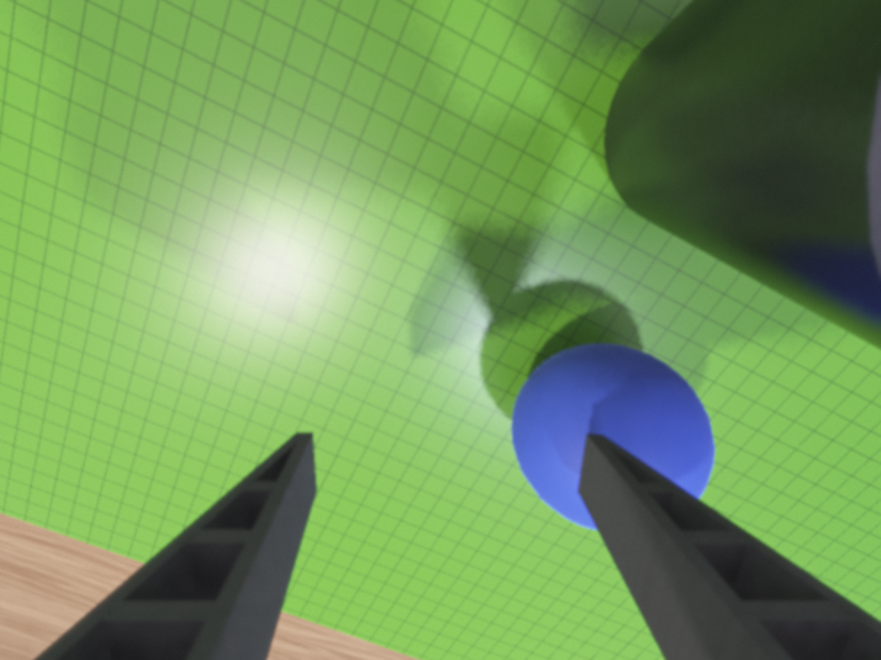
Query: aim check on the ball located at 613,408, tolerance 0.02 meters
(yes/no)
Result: No.
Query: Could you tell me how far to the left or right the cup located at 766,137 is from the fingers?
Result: 3.7 centimeters right.
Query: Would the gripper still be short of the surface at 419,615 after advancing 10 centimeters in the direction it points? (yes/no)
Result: No.
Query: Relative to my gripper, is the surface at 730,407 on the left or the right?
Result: Right.
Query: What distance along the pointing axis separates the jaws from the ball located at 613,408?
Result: 0.8 centimeters.
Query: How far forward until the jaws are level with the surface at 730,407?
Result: 5.3 centimeters.
